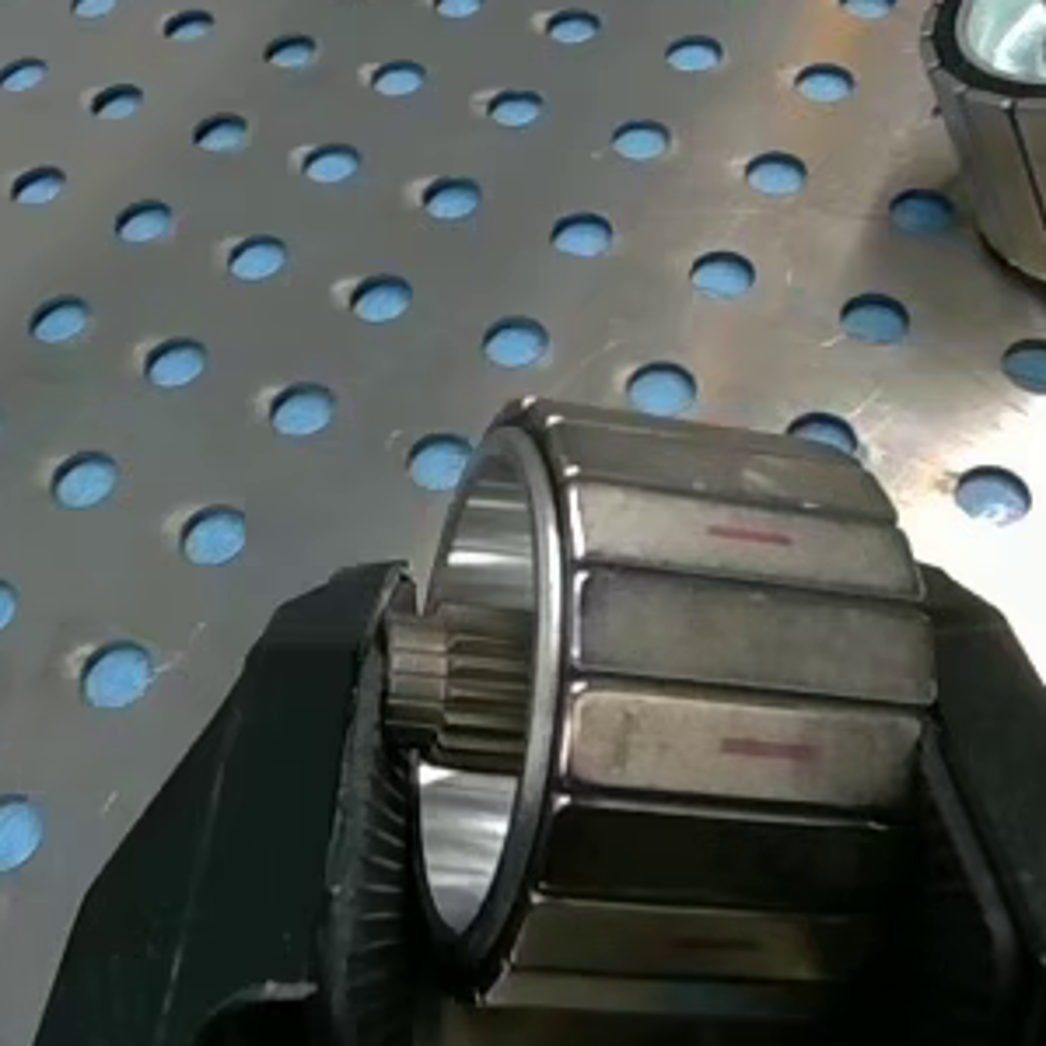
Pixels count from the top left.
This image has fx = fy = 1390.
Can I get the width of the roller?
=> 3.1 cm
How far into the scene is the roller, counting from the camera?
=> 7.4 cm
